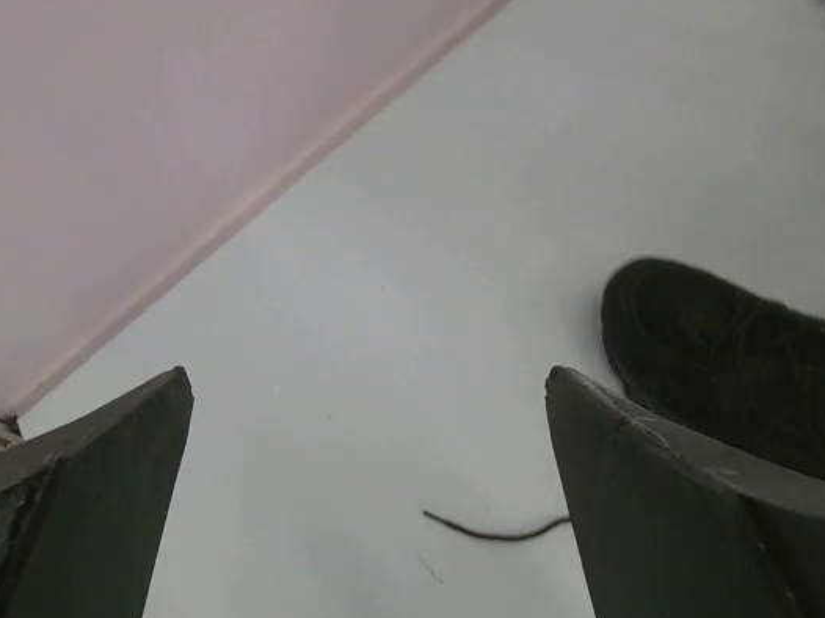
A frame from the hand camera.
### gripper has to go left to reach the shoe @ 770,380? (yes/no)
No

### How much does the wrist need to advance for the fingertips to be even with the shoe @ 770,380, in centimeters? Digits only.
10

